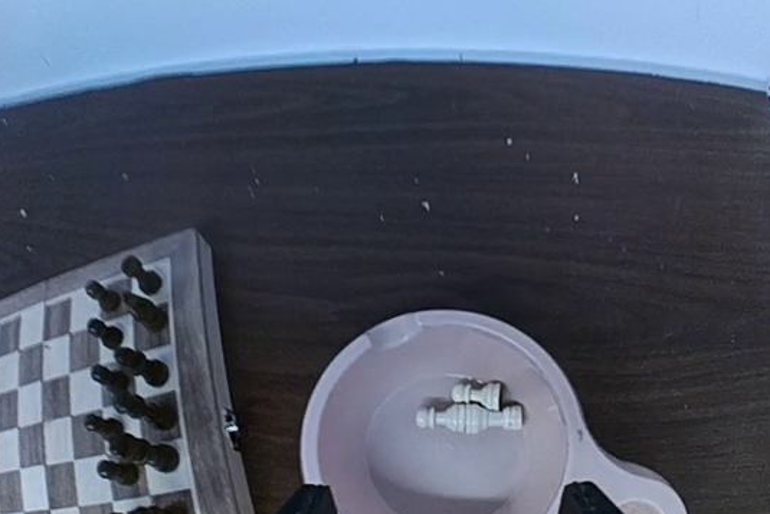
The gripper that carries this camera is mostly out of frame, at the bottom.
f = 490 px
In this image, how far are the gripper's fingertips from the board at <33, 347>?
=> It measures 35.3 cm.
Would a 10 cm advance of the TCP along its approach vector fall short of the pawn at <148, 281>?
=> yes
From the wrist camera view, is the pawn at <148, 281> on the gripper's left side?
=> yes
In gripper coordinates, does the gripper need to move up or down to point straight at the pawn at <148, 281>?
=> Go down.
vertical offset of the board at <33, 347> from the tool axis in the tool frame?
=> It's 8.9 cm down.
